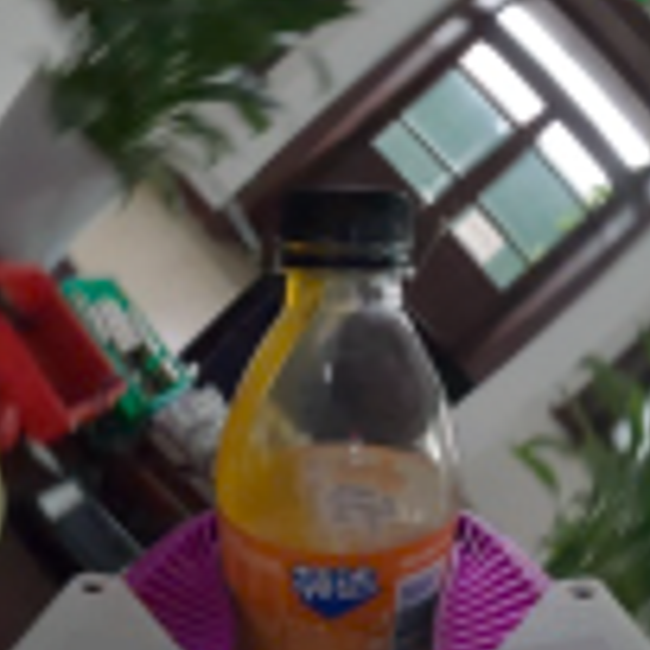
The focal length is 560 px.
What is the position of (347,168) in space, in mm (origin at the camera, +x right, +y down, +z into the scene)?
(146, -1033, 3600)

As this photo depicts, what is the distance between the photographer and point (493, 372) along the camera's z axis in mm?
3212

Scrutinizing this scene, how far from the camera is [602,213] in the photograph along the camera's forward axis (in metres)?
3.222

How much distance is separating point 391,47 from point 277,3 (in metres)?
2.982

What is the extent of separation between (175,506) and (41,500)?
127 millimetres

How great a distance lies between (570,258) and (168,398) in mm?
3250

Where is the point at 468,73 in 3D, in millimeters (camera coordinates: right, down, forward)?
(944, -1641, 3311)

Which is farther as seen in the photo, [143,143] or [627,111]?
[627,111]

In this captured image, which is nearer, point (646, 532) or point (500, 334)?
point (646, 532)

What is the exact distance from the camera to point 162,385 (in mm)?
513

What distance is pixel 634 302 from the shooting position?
2956 millimetres

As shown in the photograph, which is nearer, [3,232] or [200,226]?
[3,232]

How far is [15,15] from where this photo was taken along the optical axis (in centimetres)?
100.2

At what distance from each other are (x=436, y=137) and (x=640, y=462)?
10.748 ft

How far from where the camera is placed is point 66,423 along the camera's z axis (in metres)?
0.382

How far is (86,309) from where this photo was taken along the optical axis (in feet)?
1.605

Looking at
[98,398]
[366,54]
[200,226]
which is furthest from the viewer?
[200,226]

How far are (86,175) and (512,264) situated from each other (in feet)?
10.857

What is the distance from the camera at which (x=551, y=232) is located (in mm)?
3358

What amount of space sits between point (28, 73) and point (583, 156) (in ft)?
10.580

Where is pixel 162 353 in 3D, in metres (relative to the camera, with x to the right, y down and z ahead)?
(-0.162, 0.030, 0.540)

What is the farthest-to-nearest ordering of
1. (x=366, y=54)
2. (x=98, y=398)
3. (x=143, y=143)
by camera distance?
1. (x=366, y=54)
2. (x=143, y=143)
3. (x=98, y=398)

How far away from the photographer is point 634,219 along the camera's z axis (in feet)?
9.588
